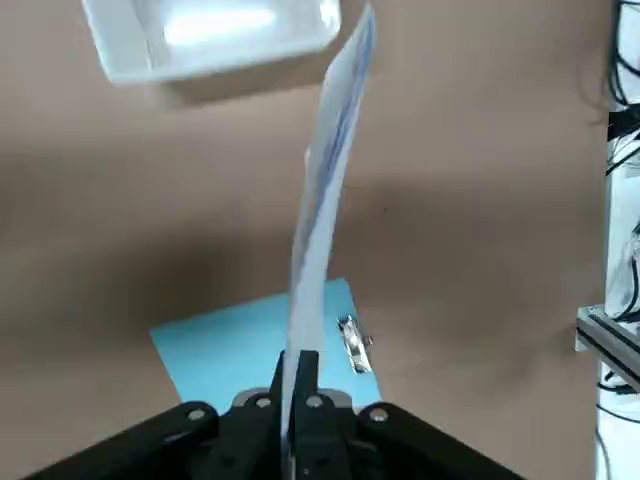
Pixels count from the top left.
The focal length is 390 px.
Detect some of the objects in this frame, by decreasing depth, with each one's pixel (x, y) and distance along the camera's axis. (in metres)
- blue clipboard: [211, 358]; 0.597 m
- white plastic tray: [136, 41]; 0.445 m

